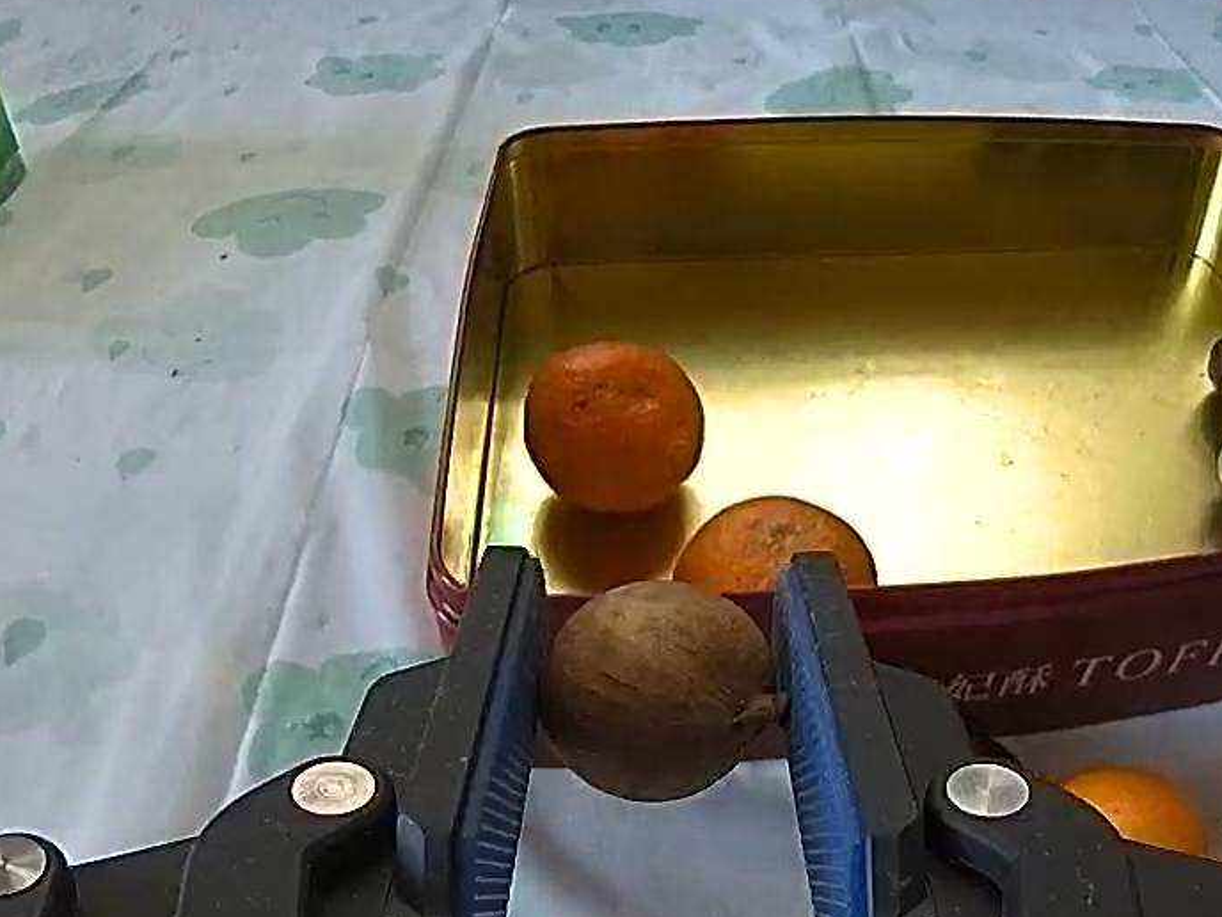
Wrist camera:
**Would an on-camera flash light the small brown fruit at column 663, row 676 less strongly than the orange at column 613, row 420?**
No

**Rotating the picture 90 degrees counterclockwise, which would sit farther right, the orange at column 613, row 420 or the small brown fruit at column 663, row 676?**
The small brown fruit

